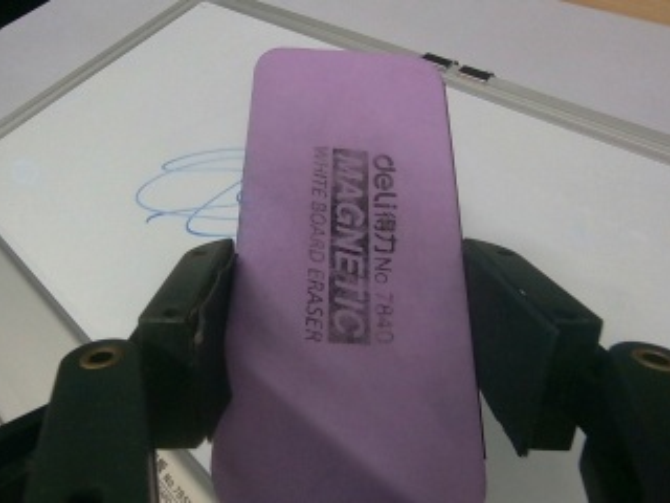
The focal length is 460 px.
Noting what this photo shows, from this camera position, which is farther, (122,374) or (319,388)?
(319,388)

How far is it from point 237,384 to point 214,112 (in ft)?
0.78

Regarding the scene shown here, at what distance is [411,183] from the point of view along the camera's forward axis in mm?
102

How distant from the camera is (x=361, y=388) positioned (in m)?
0.09

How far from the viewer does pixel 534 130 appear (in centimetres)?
24.3

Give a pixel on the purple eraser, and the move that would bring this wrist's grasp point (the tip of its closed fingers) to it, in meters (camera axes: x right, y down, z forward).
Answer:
[350,283], offset (0.003, -0.002, -0.020)

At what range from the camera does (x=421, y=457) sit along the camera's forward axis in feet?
0.27

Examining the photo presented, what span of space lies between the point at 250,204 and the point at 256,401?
41 millimetres

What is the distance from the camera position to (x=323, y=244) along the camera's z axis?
9.5cm

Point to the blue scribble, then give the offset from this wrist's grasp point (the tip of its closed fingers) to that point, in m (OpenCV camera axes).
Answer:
(185, 193), offset (-0.084, -0.041, 0.134)

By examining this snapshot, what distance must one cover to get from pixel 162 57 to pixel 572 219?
290mm

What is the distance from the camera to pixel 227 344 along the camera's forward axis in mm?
87

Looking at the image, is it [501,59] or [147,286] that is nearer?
[147,286]

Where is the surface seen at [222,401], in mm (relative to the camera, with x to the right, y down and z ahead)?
(-21, 28, 82)

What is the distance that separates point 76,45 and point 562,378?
0.44m

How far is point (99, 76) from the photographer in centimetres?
32.3

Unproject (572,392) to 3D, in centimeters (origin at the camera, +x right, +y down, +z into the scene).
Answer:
(3.7, 2.2, 7.3)

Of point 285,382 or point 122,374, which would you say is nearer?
point 122,374

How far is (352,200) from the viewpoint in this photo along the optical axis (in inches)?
3.91
